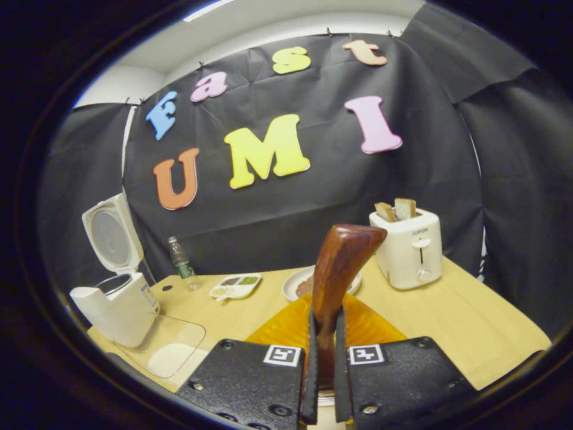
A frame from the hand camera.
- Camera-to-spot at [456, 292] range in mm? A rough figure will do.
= 232
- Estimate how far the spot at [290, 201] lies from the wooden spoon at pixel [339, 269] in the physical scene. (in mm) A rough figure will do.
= 665
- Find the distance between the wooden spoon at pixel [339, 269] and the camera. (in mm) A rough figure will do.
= 88
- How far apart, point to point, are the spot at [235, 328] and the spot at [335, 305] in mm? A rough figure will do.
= 367
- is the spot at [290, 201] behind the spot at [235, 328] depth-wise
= Yep
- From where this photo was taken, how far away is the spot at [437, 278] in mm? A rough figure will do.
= 297
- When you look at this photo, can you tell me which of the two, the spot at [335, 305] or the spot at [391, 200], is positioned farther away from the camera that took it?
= spot at [391, 200]
